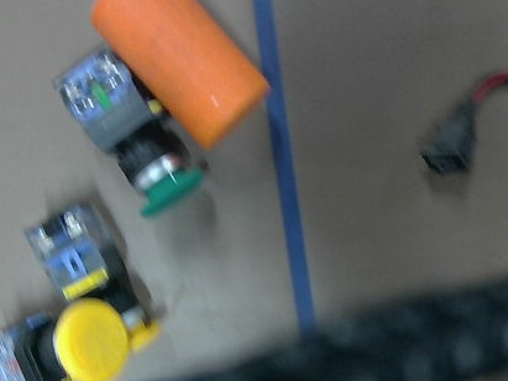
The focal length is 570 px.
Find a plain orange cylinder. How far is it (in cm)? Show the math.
Position in the image: (146, 16)
Opposite edges: (141, 79), (211, 18)
Size in the image = √((211 − 141)² + (79 − 18)²) = 93 px
Physical size ≈ 4.4 cm
Distance = focal length × physical size / size in the image = 570 × 4.4 / 93 = 27.0 cm
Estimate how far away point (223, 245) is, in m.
0.318
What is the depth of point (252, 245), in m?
0.318
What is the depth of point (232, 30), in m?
0.304
